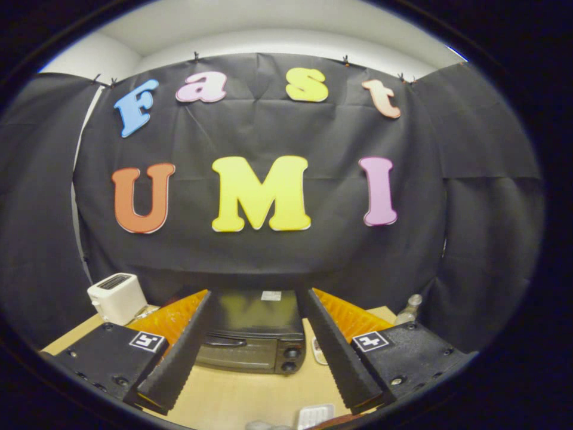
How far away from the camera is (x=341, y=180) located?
701mm

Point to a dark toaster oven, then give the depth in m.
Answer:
(252,337), 0.278 m

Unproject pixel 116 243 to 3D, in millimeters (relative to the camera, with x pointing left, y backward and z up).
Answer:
(710, -564, -141)

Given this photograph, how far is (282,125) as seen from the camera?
678 mm

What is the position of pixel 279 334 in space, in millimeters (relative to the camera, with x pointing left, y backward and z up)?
(4, -293, -254)

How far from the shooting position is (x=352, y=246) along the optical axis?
688mm

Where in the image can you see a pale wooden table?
(233, 397)

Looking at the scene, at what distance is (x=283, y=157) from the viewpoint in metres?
0.69

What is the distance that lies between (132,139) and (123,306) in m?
0.79

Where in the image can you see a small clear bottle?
[410,309]

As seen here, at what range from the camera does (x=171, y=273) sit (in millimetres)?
612

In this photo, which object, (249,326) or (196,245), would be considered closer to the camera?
(249,326)

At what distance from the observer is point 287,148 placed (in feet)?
2.26

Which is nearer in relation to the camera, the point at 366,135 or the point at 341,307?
the point at 341,307

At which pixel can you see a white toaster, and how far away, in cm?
(116, 297), 36.5 cm

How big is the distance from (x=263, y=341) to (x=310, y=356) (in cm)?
24.9

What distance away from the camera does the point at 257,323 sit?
1.070 ft

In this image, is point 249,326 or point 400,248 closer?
point 249,326

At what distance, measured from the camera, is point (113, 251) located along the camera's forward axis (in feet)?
1.83

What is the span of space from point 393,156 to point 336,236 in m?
0.47

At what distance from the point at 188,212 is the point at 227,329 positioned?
503 millimetres
